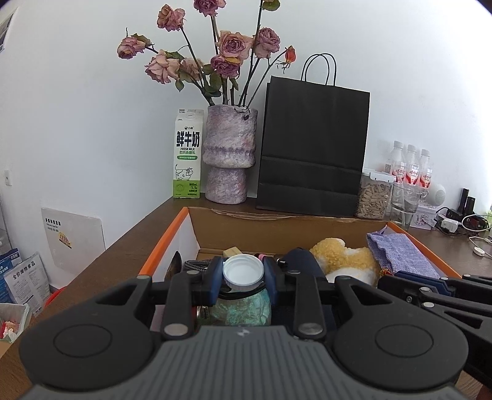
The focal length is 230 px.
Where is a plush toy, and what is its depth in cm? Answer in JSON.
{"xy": [335, 258], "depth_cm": 25.7}
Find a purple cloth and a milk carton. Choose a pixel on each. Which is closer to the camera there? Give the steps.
Purple cloth: at (393, 250), depth ≈ 22.2 cm
Milk carton: at (187, 161), depth ≈ 56.4 cm
Compare the depths: 22.2 < 56.4
Closer to the camera: purple cloth
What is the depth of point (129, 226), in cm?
74.9
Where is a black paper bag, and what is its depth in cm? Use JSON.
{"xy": [315, 130], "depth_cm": 50.5}
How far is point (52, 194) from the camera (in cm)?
74.9
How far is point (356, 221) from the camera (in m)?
0.327
